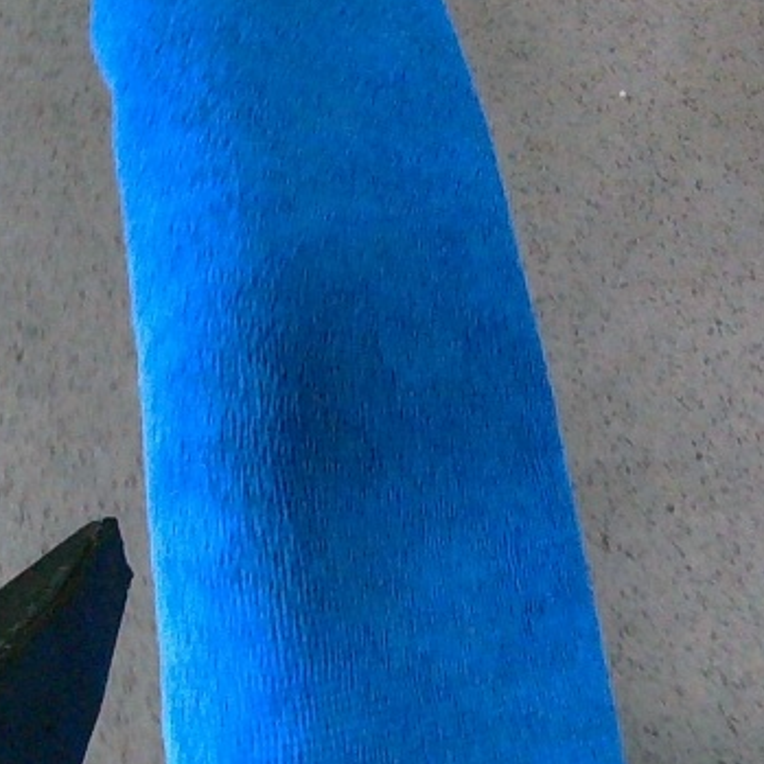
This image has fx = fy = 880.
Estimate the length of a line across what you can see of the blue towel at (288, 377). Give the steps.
Physical size: about 10.3 cm
Endpoints: (140, 392), (541, 353)
Size in the image = sqrt((541 - 140)^2 + (392 - 353)^2) = 403 px
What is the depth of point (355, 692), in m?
0.179
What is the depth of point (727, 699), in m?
0.319
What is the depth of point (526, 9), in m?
0.425
